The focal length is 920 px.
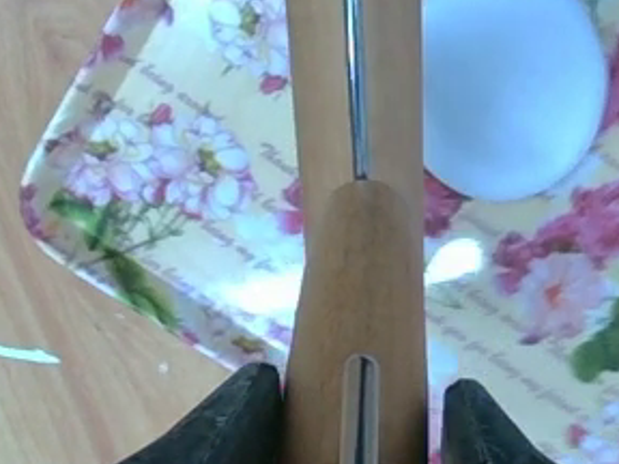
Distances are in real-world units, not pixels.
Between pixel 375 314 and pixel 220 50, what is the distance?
0.200m

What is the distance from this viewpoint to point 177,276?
34.1cm

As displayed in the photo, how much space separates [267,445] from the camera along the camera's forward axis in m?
0.125

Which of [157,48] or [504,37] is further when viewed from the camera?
[157,48]

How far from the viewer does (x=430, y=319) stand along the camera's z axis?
334 mm

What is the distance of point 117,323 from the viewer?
1.140 ft

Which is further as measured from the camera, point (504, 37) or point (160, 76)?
point (160, 76)

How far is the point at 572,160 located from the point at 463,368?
87mm

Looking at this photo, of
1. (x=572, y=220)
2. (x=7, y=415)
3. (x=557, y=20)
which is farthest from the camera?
(x=7, y=415)

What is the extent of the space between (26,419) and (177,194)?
10.7cm

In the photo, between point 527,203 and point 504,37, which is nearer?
point 504,37

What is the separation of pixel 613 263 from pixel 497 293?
43 mm

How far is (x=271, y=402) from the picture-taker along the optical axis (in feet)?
0.434

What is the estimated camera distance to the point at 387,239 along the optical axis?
0.159 m

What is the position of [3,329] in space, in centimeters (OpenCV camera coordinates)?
(-11.3, 3.7, 35.3)

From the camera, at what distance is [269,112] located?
12.83 inches

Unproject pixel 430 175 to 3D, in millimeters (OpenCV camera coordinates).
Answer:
(43, -20, 324)

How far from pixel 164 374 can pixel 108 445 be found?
0.037 meters

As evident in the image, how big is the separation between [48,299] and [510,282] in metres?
0.170

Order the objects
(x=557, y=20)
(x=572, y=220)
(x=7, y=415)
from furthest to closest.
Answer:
(x=7, y=415), (x=572, y=220), (x=557, y=20)

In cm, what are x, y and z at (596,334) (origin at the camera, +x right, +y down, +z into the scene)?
(10.6, 3.8, 33.0)

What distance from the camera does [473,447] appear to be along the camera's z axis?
0.112 metres

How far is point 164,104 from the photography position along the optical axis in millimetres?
330
